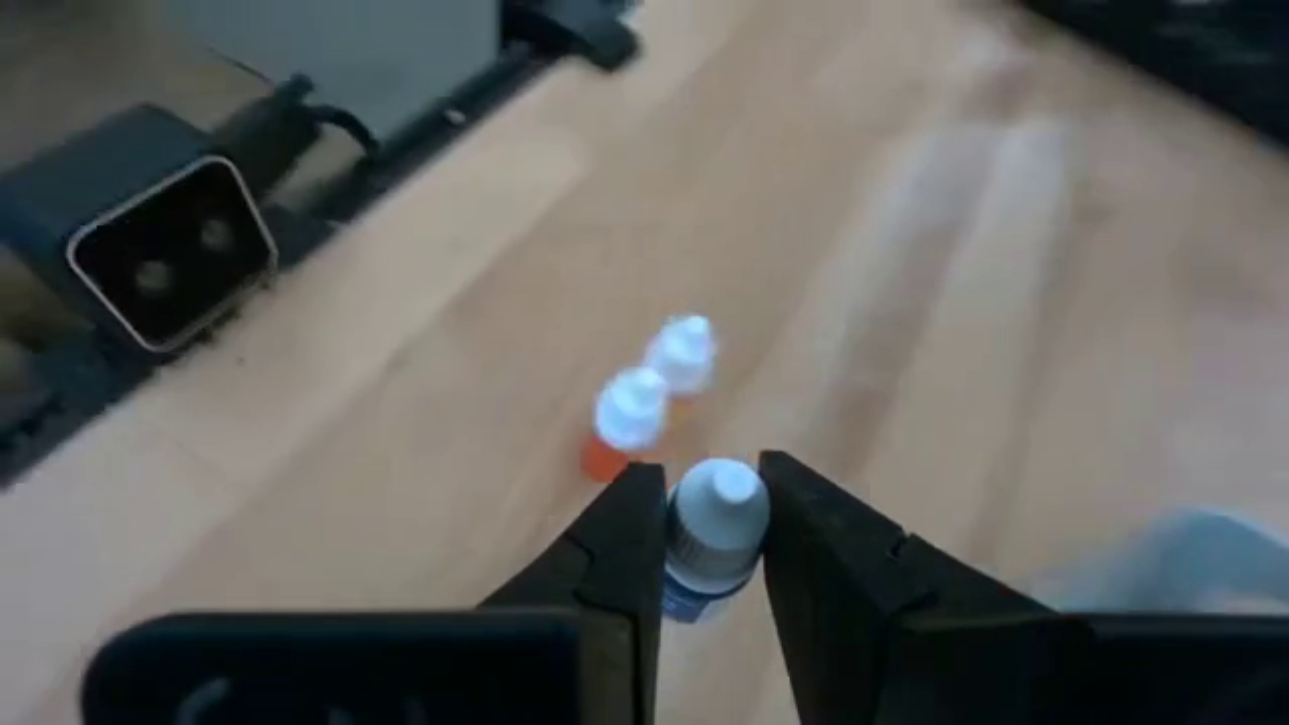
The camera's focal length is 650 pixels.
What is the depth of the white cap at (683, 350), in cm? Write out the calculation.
Actual span ≈ 1.7 cm
Endpoints: (663, 330), (710, 377)
Apparent span = √((710 − 663)² + (377 − 330)²) = 66 px
Distance = focal length × actual span / apparent span = 650 × 1.7 / 66 = 16.7 cm
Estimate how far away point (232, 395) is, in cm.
17.9
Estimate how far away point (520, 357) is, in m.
0.205
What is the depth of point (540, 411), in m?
0.197
